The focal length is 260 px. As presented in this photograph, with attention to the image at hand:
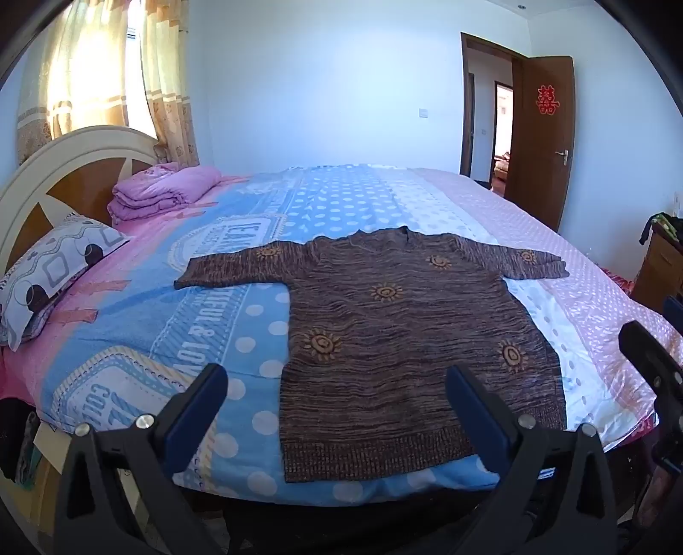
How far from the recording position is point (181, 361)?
1.017ft

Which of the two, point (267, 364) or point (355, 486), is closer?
point (355, 486)

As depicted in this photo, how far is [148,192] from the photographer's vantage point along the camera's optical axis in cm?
91.0

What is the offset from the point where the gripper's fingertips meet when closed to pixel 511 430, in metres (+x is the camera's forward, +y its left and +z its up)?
(-0.073, -0.055, -0.008)

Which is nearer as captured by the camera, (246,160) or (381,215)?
(381,215)

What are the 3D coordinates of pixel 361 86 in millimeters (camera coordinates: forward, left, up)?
(1831, -257, 1866)

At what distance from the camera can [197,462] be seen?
0.689 feet

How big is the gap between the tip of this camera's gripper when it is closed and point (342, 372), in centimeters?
18.6

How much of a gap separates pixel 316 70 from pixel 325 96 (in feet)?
0.945

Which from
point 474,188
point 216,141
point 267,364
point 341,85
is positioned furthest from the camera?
point 216,141

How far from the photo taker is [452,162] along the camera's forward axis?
2.217m

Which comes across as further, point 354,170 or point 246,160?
point 246,160

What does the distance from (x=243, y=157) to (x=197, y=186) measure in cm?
138.8

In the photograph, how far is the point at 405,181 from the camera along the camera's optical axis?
1.132m

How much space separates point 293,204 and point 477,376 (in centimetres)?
76.4

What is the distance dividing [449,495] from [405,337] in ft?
0.696

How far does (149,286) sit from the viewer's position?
0.461 meters

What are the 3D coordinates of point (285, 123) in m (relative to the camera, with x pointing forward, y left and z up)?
(2.036, 0.443, 1.550)

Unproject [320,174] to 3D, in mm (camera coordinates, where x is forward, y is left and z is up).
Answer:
(1290, 68, 615)

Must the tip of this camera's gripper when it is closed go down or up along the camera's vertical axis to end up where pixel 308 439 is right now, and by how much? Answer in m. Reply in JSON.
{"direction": "down", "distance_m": 0.121}

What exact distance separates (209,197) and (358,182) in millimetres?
677

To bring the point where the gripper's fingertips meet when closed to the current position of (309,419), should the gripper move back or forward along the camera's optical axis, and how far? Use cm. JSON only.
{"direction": "forward", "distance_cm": 12.9}

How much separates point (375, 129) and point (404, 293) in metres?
2.256

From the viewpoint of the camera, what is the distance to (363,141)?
7.022 ft

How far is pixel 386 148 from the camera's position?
7.140ft

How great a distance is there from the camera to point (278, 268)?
502 mm

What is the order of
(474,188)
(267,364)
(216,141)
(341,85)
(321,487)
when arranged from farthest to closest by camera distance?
(216,141)
(341,85)
(474,188)
(267,364)
(321,487)
